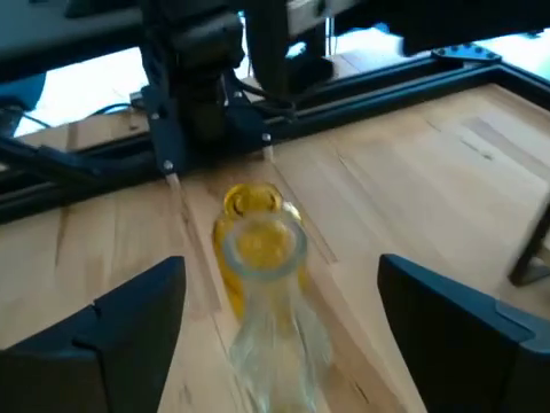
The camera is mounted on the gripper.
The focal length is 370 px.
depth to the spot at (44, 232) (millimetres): 354
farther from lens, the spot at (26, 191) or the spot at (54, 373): spot at (26, 191)
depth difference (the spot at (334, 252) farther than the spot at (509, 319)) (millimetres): 242
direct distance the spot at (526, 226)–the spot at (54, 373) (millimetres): 359
